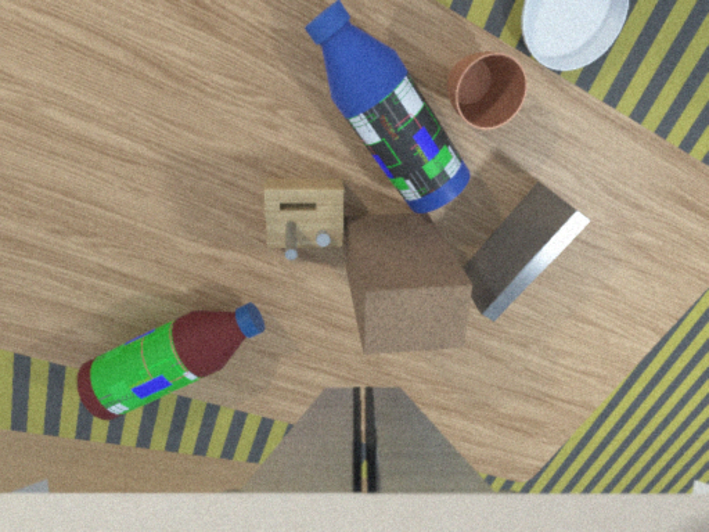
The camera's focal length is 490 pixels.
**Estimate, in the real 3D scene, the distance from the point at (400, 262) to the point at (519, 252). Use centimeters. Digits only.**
12.1

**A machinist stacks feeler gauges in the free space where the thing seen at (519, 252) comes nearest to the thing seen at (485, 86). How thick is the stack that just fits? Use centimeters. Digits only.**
8.9

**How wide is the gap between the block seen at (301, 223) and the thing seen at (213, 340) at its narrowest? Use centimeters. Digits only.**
5.8

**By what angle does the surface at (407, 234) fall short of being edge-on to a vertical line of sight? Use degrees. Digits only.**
0

